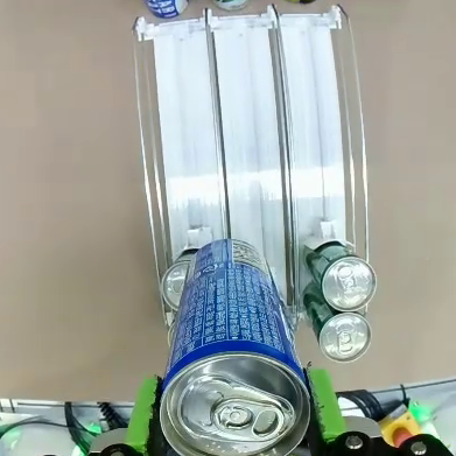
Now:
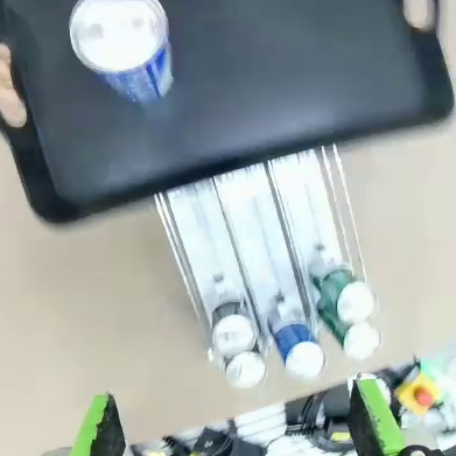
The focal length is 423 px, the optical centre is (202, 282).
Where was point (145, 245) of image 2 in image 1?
[122, 171]
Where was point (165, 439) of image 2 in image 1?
[101, 406]
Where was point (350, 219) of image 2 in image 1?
[364, 199]
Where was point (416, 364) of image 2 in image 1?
[404, 402]
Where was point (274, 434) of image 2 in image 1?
hidden
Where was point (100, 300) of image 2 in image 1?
[59, 223]
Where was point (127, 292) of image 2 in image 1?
[90, 220]
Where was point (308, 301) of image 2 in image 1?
[294, 283]
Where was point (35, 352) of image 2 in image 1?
out of view
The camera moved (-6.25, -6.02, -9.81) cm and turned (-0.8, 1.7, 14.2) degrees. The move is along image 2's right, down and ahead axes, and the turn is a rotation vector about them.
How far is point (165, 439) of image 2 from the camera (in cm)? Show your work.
Match in image 1: (101, 406)
Lens distortion: too large to triangulate
Depth by eye: about 84.2 cm
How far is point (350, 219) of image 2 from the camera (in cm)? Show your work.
Match in image 1: (364, 199)
Lens distortion: too large to triangulate
Depth by eye: about 58.5 cm
